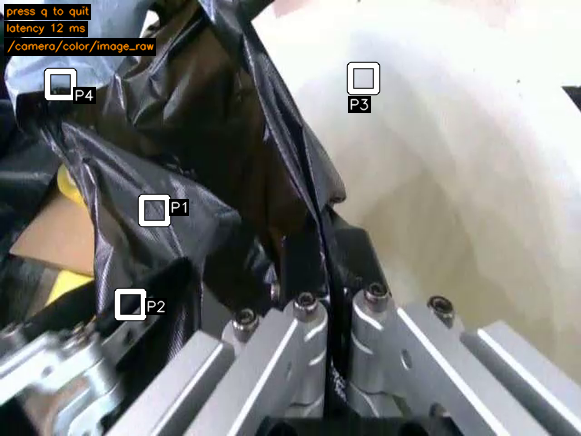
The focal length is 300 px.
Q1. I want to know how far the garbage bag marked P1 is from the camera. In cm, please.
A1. 17.7

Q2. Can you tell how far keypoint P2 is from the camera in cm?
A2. 13.5

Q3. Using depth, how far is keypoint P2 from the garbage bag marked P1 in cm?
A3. 5.4

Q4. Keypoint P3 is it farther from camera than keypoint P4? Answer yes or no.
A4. yes

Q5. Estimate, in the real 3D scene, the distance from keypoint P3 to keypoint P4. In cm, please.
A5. 22.6

